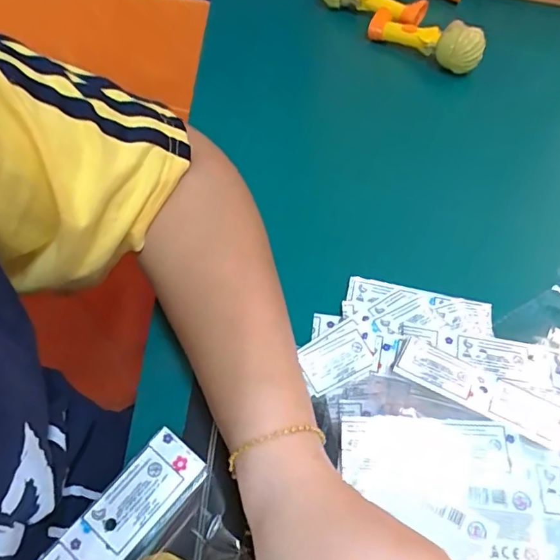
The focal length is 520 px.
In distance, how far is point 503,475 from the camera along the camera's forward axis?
0.892 feet

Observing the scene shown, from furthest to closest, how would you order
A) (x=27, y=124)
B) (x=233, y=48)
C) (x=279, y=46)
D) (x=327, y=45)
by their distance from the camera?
(x=233, y=48)
(x=279, y=46)
(x=327, y=45)
(x=27, y=124)

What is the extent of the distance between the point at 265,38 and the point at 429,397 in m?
1.55

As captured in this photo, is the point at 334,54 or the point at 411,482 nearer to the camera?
the point at 411,482

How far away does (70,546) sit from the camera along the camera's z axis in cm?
24.4

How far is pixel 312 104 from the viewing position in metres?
1.48

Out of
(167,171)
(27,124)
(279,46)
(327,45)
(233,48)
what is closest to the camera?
(27,124)

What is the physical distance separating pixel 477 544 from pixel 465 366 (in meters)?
0.10

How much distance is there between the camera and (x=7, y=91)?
22.7 centimetres

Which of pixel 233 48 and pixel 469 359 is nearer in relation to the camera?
pixel 469 359

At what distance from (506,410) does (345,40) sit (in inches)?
43.29

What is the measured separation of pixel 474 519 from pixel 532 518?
3.0cm

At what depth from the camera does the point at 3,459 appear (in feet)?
0.71

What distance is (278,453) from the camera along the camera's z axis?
0.738 ft

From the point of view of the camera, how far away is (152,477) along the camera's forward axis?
257 millimetres

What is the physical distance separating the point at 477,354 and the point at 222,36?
5.798 feet

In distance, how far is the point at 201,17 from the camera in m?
0.73

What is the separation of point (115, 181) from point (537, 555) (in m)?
0.28

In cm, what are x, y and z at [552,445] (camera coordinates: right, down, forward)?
(15.2, 9.3, 28.2)

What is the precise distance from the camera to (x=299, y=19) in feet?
4.81

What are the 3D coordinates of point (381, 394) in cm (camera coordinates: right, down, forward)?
(6.1, 6.8, 30.7)

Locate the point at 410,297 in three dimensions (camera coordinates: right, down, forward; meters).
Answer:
(0.089, 0.012, 0.349)

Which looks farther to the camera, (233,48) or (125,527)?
(233,48)
